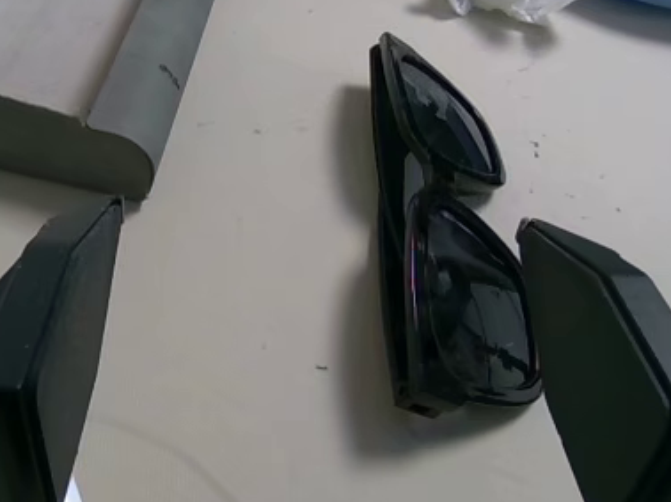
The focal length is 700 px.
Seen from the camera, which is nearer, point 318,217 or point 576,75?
point 318,217

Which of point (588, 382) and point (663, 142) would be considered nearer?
point (588, 382)

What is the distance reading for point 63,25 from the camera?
24.9 centimetres

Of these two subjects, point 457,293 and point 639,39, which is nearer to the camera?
point 457,293

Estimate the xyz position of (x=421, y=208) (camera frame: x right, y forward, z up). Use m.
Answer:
(0.025, 0.212, 0.013)

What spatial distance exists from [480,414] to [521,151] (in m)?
0.119

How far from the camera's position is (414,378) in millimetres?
182

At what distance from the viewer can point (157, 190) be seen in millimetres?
218

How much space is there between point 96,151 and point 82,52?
6.8 cm

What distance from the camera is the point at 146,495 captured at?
0.165 m

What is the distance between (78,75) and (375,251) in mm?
120

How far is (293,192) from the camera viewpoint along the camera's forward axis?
0.234 m

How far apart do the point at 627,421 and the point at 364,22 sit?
0.249m

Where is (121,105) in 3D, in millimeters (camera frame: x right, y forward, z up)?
(-63, 198, 43)

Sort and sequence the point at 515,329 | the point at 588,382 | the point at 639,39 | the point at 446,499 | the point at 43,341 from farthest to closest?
the point at 639,39 > the point at 515,329 > the point at 446,499 > the point at 588,382 > the point at 43,341

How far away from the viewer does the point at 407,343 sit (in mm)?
188

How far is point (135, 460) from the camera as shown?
16.9 cm

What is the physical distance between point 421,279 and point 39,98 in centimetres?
13.9

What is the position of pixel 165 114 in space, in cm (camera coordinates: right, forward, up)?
(-5.3, 21.1, 4.3)

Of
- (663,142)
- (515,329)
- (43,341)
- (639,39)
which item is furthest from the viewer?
(639,39)

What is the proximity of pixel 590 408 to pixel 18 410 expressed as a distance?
7.5 centimetres

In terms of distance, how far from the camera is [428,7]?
32.9cm

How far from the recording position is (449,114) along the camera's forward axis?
0.261 metres
